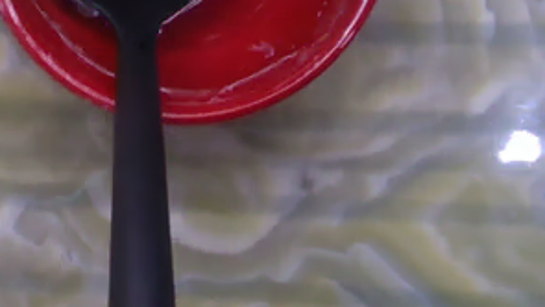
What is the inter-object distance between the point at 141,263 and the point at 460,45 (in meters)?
0.250

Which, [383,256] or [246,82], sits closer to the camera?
[246,82]

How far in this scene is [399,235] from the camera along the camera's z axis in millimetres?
390

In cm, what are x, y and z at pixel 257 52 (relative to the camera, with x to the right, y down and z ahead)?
(-0.6, -4.3, 35.7)

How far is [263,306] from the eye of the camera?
1.266ft

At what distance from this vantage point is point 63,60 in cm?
31.5

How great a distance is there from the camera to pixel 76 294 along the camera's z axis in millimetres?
378

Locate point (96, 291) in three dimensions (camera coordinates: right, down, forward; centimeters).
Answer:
(-8.1, 6.4, 37.9)

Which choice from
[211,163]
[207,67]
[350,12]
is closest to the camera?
[350,12]

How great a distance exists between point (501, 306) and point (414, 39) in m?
0.126

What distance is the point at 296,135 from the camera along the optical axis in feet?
1.263

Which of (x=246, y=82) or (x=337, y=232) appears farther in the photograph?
(x=337, y=232)

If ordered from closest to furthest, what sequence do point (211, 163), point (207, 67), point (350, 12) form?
1. point (350, 12)
2. point (207, 67)
3. point (211, 163)

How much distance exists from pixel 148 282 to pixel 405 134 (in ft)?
0.769

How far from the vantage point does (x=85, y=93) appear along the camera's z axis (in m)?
0.318

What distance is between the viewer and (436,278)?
1.287 ft

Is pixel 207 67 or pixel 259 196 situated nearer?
pixel 207 67

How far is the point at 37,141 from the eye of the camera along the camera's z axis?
1.227 ft

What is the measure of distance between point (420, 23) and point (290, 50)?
7.1cm

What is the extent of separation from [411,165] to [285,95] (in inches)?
3.50

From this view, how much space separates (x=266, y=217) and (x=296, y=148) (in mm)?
34

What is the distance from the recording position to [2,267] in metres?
0.374

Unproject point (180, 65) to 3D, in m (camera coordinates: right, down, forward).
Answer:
(-0.039, -0.037, 0.350)
